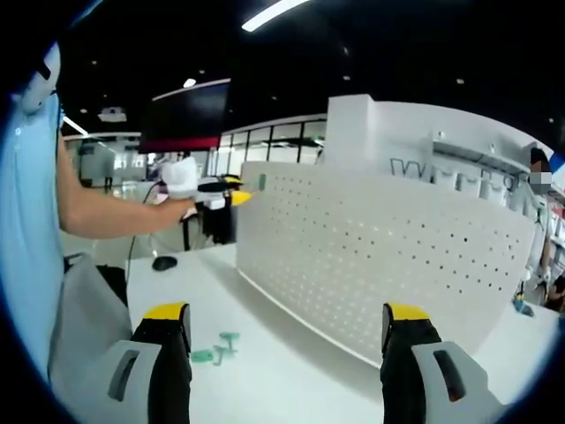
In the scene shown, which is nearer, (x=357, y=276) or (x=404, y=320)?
(x=404, y=320)

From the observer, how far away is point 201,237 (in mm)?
2775

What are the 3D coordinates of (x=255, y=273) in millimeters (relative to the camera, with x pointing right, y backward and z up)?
(-91, -540, -165)

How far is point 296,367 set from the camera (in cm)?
28.2

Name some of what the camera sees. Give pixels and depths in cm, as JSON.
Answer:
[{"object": "counter", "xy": [265, 353], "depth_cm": 30.8}]

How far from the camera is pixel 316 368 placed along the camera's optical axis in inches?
10.95

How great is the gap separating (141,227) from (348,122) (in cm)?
292.6

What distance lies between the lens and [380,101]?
7.391 ft

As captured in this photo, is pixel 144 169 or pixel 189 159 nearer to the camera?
pixel 189 159

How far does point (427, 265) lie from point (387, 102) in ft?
9.95

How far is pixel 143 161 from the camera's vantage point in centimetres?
391.0

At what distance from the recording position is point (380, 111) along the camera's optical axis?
230.3 centimetres

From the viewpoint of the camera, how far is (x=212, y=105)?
0.67 m

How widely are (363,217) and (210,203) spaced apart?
0.30m

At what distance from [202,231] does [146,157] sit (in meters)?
3.34

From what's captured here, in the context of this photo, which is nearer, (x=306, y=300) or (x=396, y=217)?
(x=396, y=217)

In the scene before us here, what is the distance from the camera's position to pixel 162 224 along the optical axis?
0.33 metres

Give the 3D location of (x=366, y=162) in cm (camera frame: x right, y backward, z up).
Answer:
(116.9, -245.0, 80.3)
